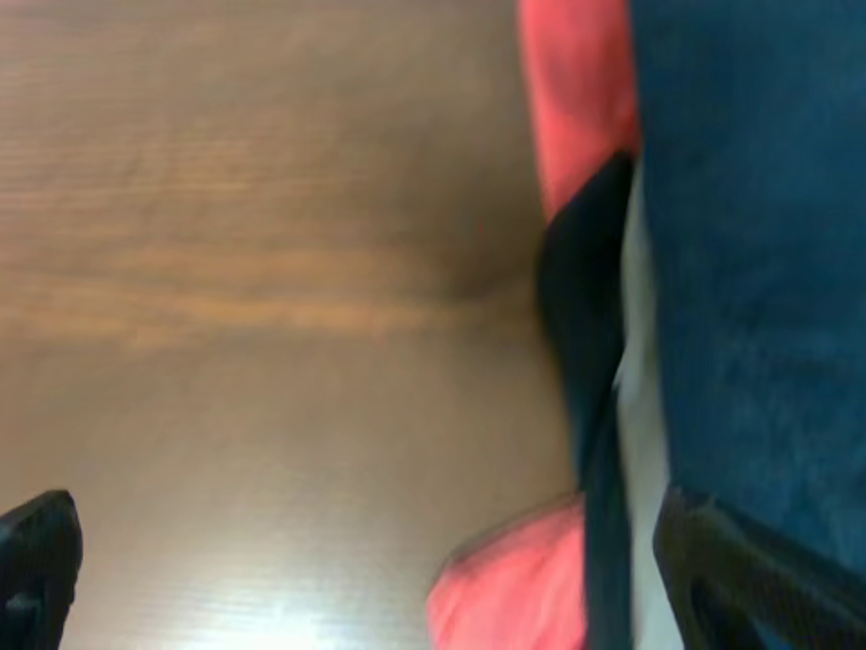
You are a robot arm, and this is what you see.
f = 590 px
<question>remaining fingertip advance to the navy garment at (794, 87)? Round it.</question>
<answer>Looks like 19cm.</answer>
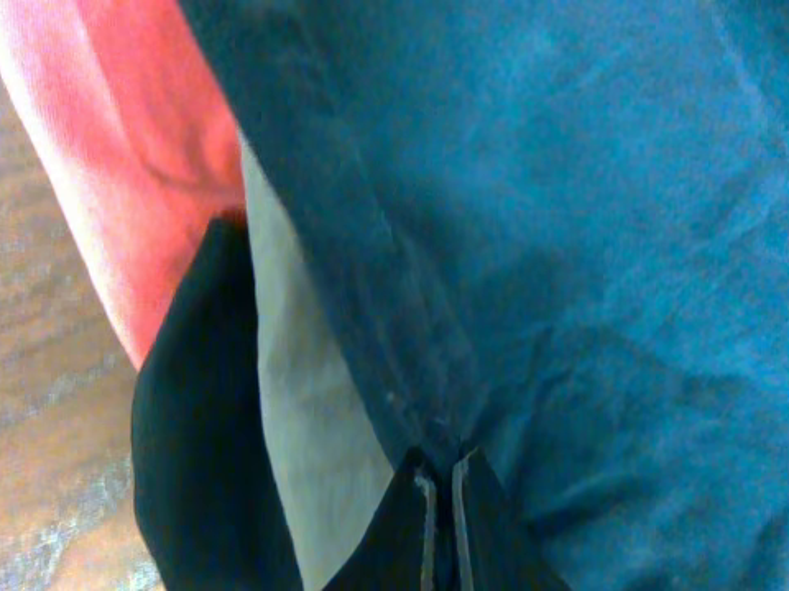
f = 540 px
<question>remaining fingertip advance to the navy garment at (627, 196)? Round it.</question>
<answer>Looks like 11cm.</answer>
